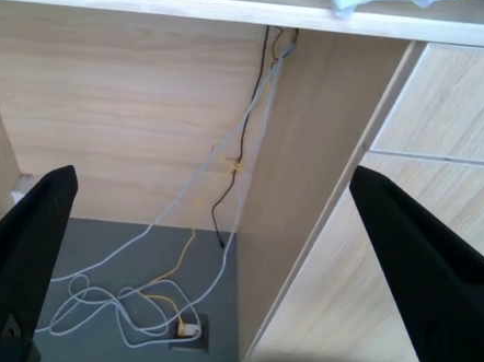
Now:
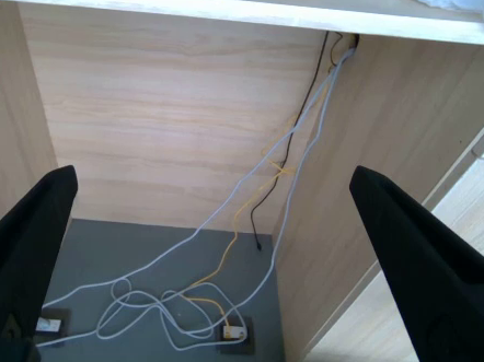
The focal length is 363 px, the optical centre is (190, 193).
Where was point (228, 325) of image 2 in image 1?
[182, 322]
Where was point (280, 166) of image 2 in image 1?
[235, 163]
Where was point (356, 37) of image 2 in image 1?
[296, 32]
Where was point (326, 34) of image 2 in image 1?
[267, 29]
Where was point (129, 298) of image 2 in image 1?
[86, 294]
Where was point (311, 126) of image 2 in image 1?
[262, 122]
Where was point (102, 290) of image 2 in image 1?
[58, 286]
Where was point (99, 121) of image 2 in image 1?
[52, 117]
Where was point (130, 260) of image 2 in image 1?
[91, 257]
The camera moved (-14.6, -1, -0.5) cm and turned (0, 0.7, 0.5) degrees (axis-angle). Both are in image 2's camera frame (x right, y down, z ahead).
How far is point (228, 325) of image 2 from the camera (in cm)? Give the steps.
Match in image 1: (182, 322)
Lens distortion: small
Corrected for the turn = (182, 322) rotated by (0, -0.7, -0.5) degrees = (179, 322)
Shift in x = 179 - 228 = -49 px
Pixels from centre = 179 - 190 = -11 px
Depth = (focal length * move right - pixels from centre * move ahead) / shift = (363 * (-14.6) - (-11) * (-0.5)) / (-49) = (-5299.8 - 5.5) / (-49) = -5305.3 / (-49) = 108.3 cm
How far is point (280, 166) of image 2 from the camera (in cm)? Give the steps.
Match in image 1: (235, 163)
Lens distortion: small
Corrected for the turn = (235, 163) rotated by (0, -0.7, -0.5) degrees = (230, 163)
Shift in x = 230 - 280 = -50 px
Pixels from centre = 230 - 190 = 40 px
Depth = (focal length * move right - pixels from centre * move ahead) / shift = (363 * (-14.6) - 40 * (-0.5)) / (-50) = (-5299.8 - (-20)) / (-50) = -5279.8 / (-50) = 105.6 cm
